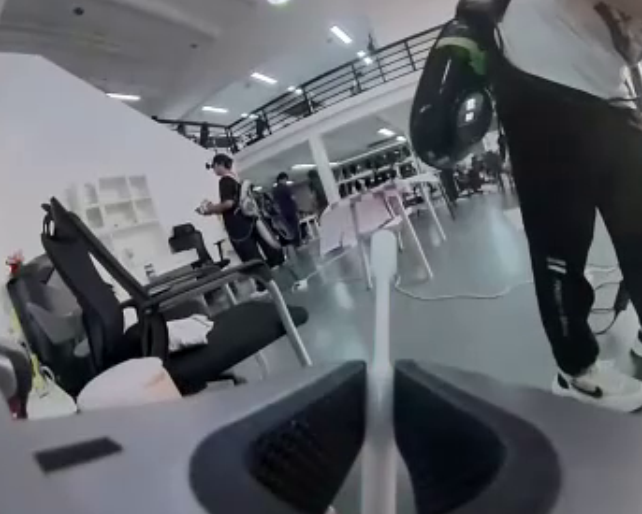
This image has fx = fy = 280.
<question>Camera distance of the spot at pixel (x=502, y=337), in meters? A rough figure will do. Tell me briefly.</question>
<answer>From the viewpoint of this photo, the spot at pixel (x=502, y=337) is 1.05 meters away.</answer>
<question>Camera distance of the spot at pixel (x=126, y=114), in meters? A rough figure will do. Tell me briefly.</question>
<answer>From the viewpoint of this photo, the spot at pixel (x=126, y=114) is 3.31 meters away.</answer>
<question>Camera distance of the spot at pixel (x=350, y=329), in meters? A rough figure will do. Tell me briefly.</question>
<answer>From the viewpoint of this photo, the spot at pixel (x=350, y=329) is 1.74 meters away.</answer>
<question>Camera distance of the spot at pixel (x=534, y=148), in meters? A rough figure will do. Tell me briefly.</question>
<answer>From the viewpoint of this photo, the spot at pixel (x=534, y=148) is 0.49 meters away.</answer>
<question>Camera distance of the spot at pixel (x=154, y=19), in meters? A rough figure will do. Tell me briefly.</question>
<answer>From the viewpoint of this photo, the spot at pixel (x=154, y=19) is 4.15 meters away.</answer>
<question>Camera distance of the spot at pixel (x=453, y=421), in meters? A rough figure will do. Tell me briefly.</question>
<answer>From the viewpoint of this photo, the spot at pixel (x=453, y=421) is 0.07 meters away.</answer>
